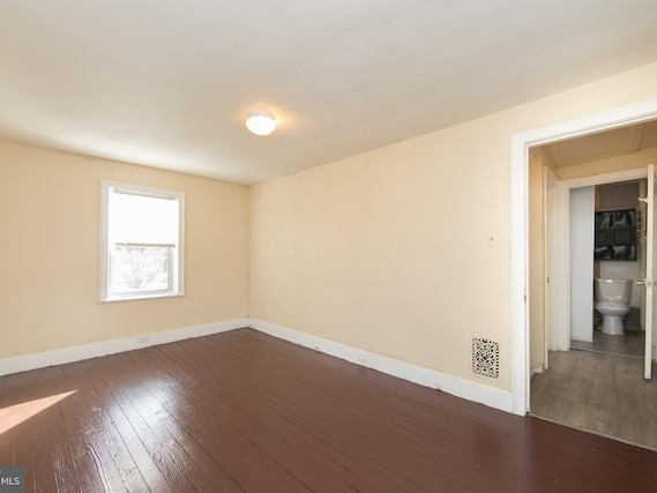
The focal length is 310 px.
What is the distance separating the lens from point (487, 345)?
2.71 m

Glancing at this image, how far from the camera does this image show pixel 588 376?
3284mm

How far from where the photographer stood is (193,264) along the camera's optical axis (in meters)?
4.60

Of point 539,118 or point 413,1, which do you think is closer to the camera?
point 413,1

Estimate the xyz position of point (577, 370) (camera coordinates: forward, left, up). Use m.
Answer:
(3.49, -2.68, -1.33)

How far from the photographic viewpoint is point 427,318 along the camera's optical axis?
121 inches

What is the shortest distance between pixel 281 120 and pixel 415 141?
136 cm

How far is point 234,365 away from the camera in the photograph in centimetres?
346

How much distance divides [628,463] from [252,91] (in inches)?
133

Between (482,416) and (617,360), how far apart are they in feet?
8.11

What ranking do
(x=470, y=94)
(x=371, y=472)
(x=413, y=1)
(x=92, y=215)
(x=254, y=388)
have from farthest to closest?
1. (x=92, y=215)
2. (x=254, y=388)
3. (x=470, y=94)
4. (x=371, y=472)
5. (x=413, y=1)

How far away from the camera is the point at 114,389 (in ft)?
9.15

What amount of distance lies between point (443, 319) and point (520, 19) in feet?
7.44

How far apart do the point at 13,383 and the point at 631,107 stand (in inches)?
216

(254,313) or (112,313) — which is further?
(254,313)

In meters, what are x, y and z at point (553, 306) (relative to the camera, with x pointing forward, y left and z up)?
(4.21, -2.93, -0.78)

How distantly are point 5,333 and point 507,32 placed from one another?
4959mm

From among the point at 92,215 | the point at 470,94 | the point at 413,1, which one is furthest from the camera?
the point at 92,215

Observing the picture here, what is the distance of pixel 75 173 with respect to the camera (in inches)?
139

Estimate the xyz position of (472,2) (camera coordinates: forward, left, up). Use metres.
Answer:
(1.50, -0.68, 1.15)

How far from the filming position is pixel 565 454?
2041mm

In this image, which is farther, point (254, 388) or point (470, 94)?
point (254, 388)

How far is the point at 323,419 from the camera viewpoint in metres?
2.40
